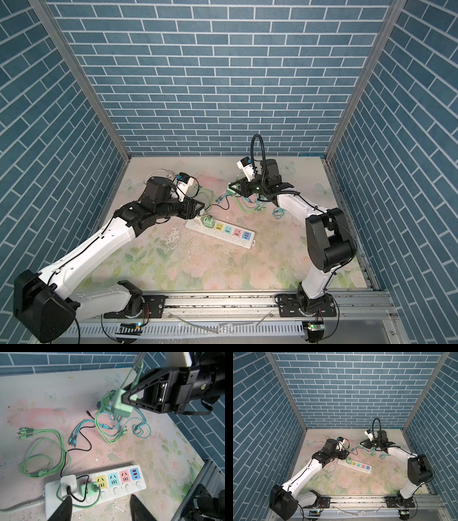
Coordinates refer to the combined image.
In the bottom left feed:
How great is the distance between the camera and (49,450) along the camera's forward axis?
26.9 centimetres

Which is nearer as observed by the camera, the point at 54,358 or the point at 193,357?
the point at 193,357

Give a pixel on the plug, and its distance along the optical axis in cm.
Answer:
(119, 408), 20.0 cm

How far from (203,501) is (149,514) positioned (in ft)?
1.608

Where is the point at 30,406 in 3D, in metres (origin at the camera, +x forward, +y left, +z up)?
(0.301, 0.283, 0.098)

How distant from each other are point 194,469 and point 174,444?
0.488 feet

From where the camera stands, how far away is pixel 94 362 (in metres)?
0.533

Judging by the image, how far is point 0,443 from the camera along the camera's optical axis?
0.731 feet

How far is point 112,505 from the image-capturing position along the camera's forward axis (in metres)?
0.283

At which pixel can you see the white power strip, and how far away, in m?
(52,501), 0.199 m

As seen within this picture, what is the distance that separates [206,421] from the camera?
1.917 feet

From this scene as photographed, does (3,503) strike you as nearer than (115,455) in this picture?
Yes

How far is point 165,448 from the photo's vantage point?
0.499 meters

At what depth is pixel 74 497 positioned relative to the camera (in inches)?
6.53

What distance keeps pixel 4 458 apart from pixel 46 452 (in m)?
0.099

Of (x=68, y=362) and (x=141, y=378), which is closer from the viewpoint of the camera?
(x=141, y=378)

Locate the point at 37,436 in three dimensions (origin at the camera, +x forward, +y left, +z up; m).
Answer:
(0.270, 0.236, 0.000)

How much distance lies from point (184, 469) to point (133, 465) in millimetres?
313

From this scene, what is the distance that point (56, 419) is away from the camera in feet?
1.053
